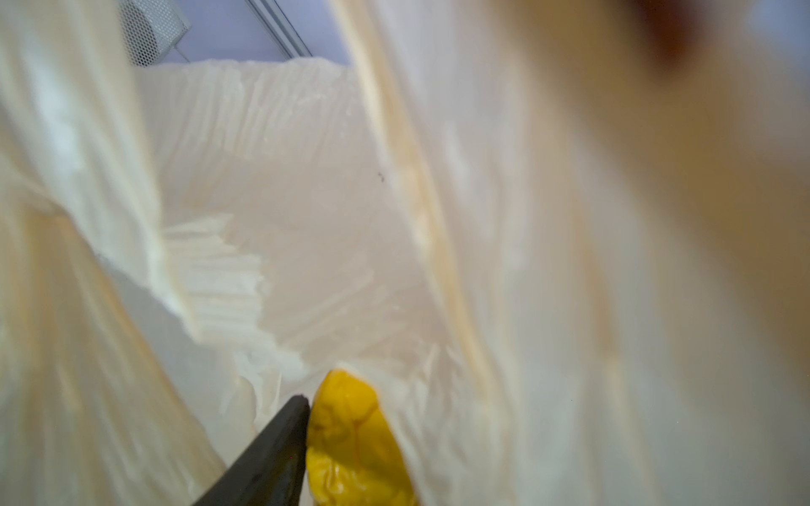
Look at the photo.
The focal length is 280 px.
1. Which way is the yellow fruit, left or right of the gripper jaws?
Left, judging by the image.
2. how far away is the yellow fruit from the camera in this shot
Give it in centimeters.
It's 7.7 cm away.
